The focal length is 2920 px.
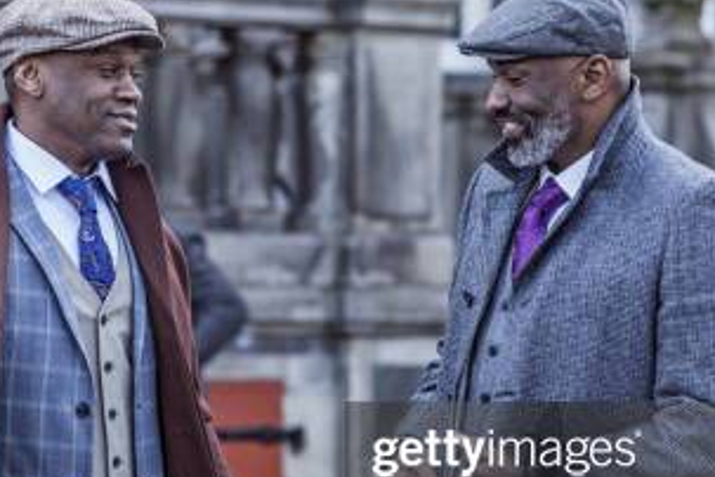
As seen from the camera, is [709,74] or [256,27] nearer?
[256,27]

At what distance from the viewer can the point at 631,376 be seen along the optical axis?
4247mm

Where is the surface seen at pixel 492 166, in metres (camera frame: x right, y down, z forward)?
(0.21, -0.11, 4.54)

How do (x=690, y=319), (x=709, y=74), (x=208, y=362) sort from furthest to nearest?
(x=709, y=74)
(x=208, y=362)
(x=690, y=319)

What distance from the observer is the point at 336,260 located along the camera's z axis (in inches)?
399

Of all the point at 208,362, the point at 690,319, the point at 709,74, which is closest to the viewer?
the point at 690,319

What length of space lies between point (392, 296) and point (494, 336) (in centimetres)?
571

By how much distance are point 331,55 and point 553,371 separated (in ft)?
19.5

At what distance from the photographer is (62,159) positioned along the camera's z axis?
4.55 metres

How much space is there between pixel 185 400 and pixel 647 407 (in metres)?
0.75

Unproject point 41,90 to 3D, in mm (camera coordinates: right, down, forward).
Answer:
(-490, -229, 4524)

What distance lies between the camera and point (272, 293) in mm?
9988

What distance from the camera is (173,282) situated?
183 inches

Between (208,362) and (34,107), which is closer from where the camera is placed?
(34,107)

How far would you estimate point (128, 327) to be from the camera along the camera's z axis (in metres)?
4.53

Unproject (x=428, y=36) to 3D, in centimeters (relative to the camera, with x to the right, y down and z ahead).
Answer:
(25, -71, 1029)

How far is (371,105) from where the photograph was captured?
33.3ft

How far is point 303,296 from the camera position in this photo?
10.0m

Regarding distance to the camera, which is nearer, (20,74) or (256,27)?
(20,74)

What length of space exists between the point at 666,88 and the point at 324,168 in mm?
2797

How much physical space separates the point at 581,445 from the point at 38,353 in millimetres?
841

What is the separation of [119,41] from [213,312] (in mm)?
4486

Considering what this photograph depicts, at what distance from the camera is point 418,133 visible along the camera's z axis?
10215mm
